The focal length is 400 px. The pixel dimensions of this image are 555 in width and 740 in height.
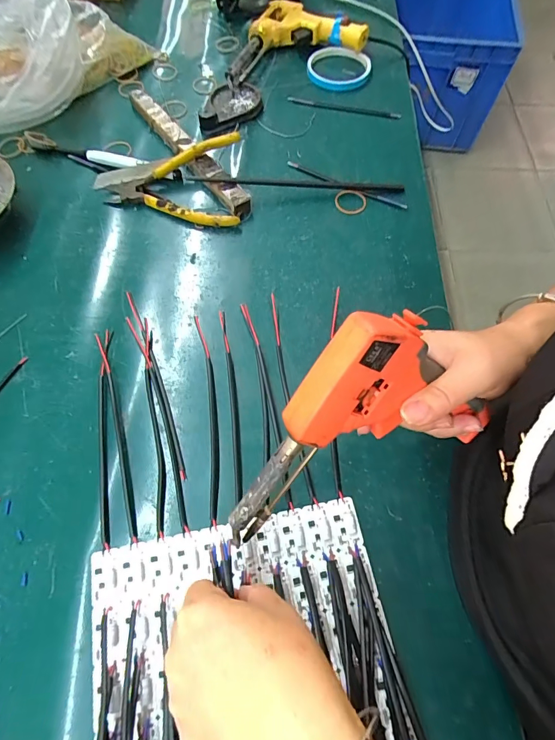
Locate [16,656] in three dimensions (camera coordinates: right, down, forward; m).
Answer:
(-0.176, 0.193, 0.270)

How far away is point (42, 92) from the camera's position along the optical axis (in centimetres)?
42.2

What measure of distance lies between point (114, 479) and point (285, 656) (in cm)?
19.2

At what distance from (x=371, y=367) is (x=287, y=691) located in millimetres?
156

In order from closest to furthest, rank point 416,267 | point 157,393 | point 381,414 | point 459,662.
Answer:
1. point 381,414
2. point 459,662
3. point 157,393
4. point 416,267

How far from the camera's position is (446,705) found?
0.26 meters

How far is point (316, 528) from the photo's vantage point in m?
0.30

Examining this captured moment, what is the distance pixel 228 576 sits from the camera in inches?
9.50

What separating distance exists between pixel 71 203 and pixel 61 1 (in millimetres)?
193

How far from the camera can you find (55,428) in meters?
0.34

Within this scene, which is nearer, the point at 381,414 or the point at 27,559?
the point at 381,414

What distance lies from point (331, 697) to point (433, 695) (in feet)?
0.46

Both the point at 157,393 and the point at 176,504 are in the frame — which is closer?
the point at 176,504

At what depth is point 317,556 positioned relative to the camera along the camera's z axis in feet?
0.97

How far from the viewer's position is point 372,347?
215 millimetres

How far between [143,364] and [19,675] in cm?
23.2

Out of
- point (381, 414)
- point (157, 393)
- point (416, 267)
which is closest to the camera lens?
point (381, 414)

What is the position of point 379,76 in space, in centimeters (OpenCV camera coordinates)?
(13.6, -39.2, 53.8)

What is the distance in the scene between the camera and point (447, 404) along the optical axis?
9.36 inches

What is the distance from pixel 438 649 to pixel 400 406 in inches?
6.93

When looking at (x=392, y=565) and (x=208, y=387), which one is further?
(x=208, y=387)

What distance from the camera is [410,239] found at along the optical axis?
0.42 m

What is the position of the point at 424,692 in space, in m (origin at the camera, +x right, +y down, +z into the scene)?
(0.097, 0.213, 0.266)
